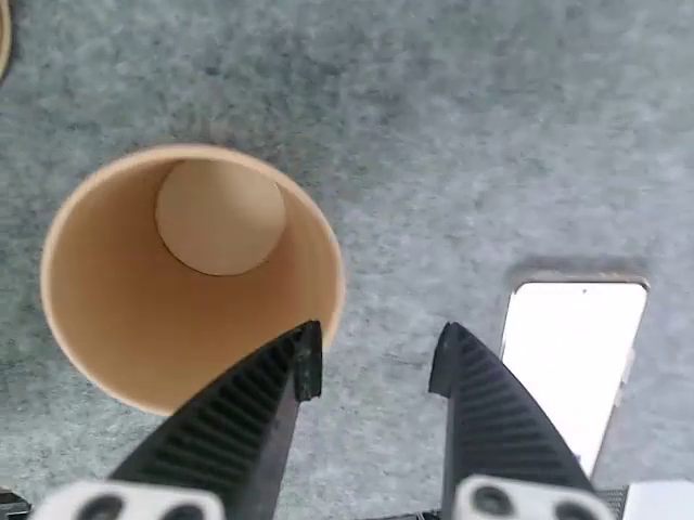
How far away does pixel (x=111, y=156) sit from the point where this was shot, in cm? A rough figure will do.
19 centimetres
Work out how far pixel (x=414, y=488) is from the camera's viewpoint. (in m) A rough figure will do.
0.30 metres
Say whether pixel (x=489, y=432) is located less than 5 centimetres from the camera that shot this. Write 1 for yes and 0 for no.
0
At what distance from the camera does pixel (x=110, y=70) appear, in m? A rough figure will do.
0.18 metres
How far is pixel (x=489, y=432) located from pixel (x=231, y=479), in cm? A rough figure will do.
5 centimetres
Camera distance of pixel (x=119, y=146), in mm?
190 millimetres
